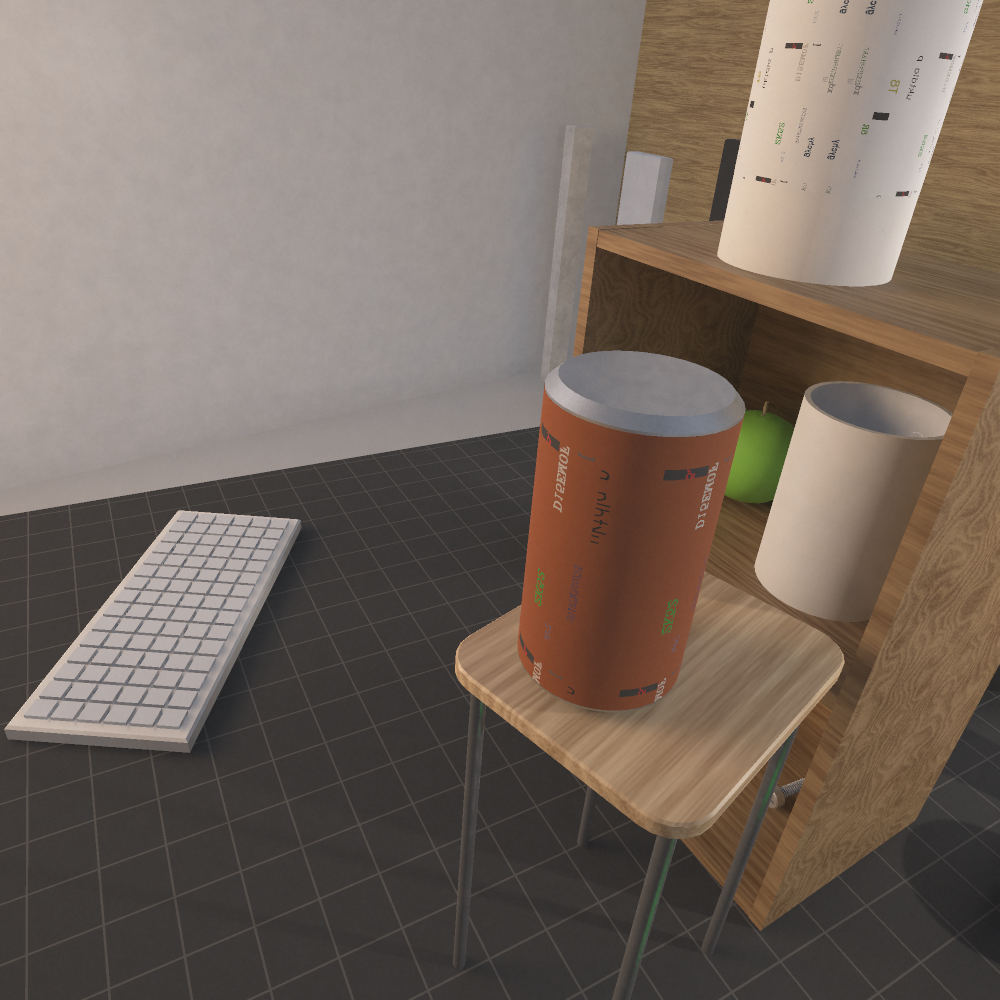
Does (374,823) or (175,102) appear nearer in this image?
(374,823)

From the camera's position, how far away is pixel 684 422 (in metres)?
0.220

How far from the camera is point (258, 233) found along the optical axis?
2.757 metres

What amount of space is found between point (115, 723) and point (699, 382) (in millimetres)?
488

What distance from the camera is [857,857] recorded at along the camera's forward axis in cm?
48.9

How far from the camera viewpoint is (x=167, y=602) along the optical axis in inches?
25.53

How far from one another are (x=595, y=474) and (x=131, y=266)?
108.59 inches

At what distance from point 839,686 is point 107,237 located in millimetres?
2724

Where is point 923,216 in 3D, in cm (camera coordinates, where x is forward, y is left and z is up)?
(274.3, -156.3, 104.7)

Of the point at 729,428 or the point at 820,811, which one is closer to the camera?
the point at 729,428

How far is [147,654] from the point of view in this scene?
1.942 feet

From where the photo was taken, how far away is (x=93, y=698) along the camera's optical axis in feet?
1.801

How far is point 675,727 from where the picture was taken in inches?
10.90

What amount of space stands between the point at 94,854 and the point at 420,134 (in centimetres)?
304.0

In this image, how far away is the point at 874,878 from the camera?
0.484 metres

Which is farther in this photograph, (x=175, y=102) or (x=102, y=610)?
(x=175, y=102)

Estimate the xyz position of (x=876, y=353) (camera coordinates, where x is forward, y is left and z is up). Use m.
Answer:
(0.477, -0.242, 0.094)
